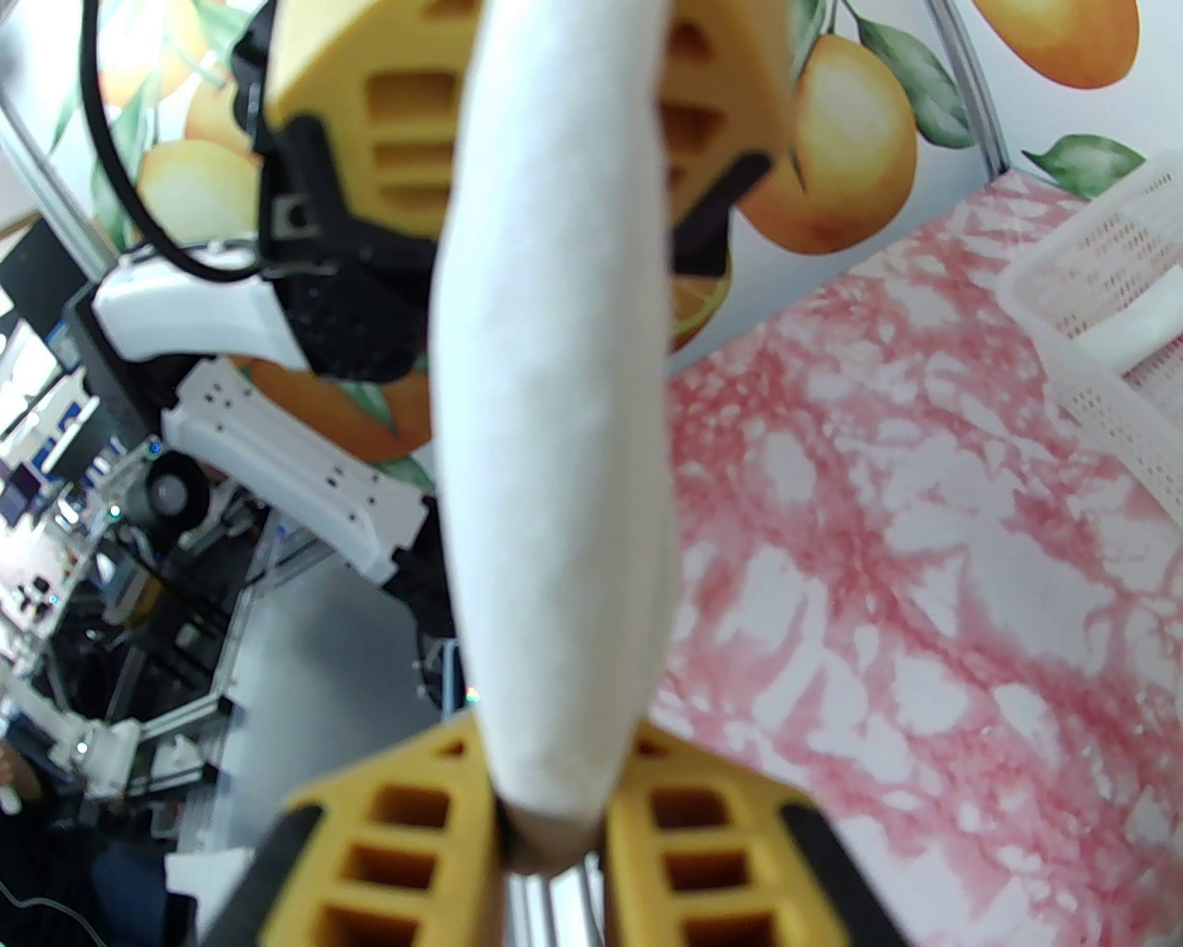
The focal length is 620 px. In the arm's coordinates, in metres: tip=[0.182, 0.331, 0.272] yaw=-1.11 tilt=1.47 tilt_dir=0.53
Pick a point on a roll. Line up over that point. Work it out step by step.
Roll: at (554, 416)
Where the gripper would land: (833, 908)
Offset right in the picture ≈ 0.032 m (measured parallel to the ground, though from here the point appears left of the landing spot)
Offset up in the picture ≈ -0.003 m
Picture right, in the arm's axes = (cos(yaw), sin(yaw)) = (cos(-1.11), sin(-1.11)) = (0.445, -0.896)
Picture up, in the arm's axes = (-sin(yaw), cos(yaw)) = (0.896, 0.445)
Move = offset right × picture right + offset up × picture up = 0.032 × (0.445, -0.896) + (-0.003) × (0.896, 0.445) = (0.012, -0.030) m
Target = tip + move = (0.182, 0.331) + (0.012, -0.030) = (0.194, 0.301) m
Length of the move = √(0.012² + (-0.030)²) = 0.032 m
Lined up already (within 0.02 m)? 0.032 ≥ 0.02, so no
